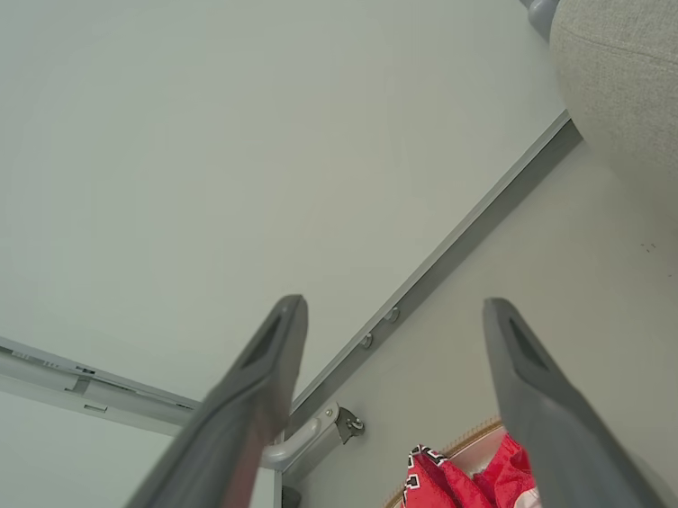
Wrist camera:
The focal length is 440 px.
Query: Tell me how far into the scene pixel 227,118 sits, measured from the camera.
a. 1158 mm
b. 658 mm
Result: b
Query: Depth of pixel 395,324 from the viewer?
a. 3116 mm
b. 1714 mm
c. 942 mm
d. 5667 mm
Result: c
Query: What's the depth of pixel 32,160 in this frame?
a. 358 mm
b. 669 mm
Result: b
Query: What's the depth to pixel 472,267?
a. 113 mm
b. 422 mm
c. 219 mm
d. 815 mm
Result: d
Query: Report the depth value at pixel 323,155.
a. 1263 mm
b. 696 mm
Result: b
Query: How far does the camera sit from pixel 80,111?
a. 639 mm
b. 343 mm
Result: a
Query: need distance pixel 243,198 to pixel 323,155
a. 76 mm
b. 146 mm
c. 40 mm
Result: b
